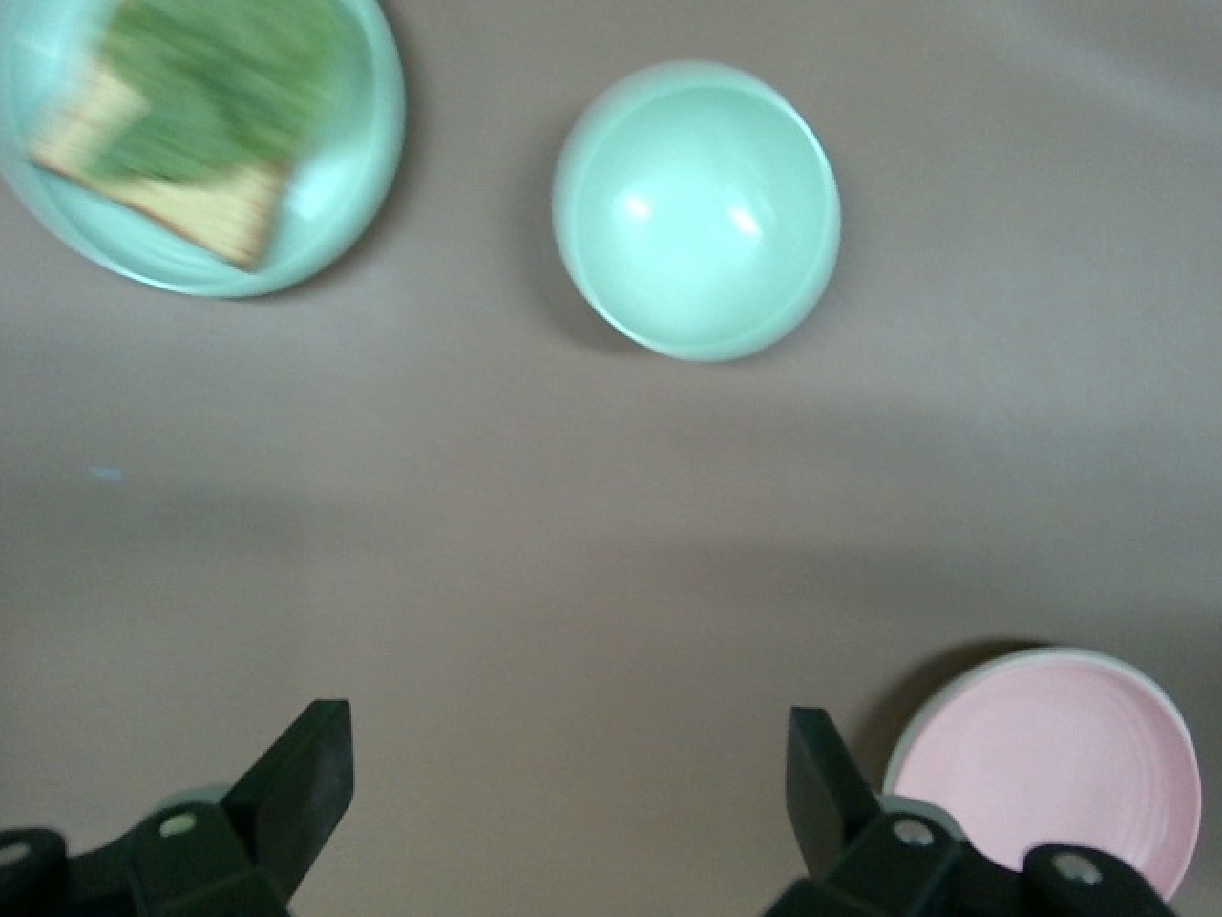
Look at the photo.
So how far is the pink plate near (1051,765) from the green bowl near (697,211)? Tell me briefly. Best guess: 401 millimeters.
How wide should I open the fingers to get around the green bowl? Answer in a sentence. I'd say 164 millimeters.
